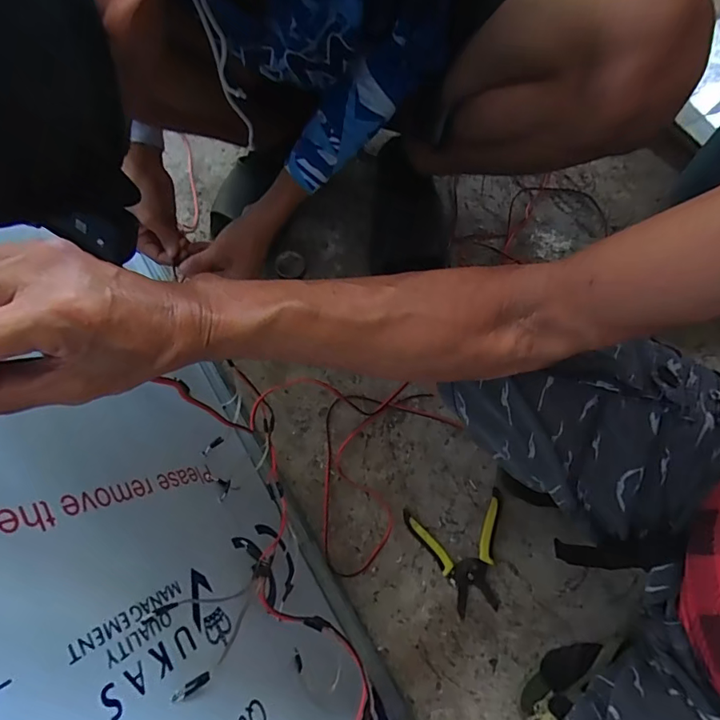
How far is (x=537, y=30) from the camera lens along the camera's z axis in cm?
37.7

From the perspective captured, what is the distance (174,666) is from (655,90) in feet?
1.918

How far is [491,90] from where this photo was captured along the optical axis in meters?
0.475

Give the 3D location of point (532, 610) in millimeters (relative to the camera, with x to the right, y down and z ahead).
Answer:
(237, 345, 645)

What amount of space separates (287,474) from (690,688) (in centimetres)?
49.1

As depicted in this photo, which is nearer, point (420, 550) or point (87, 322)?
point (87, 322)

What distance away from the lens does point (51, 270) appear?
19.7 cm

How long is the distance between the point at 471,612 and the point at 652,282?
1.779 feet

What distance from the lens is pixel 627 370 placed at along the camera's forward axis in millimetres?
394

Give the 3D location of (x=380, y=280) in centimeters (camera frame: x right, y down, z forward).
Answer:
(1.4, -5.4, 31.5)

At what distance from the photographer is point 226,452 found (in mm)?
606

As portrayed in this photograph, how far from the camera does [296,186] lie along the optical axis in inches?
21.10

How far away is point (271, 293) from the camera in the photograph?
284 mm

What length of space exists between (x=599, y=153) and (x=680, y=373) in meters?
0.209

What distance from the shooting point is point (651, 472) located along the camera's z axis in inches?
16.71

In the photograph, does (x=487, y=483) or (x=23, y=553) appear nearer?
(x=23, y=553)

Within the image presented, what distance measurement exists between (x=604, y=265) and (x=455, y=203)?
56.5cm

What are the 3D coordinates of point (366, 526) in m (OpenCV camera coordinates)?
(0.009, 0.238, 0.668)

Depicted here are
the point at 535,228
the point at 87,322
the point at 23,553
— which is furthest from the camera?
the point at 535,228

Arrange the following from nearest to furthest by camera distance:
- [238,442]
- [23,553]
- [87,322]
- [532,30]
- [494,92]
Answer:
[87,322]
[23,553]
[532,30]
[494,92]
[238,442]

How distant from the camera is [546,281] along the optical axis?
30.9 cm

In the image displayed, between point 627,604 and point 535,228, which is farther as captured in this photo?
point 535,228

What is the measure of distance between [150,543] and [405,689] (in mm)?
418
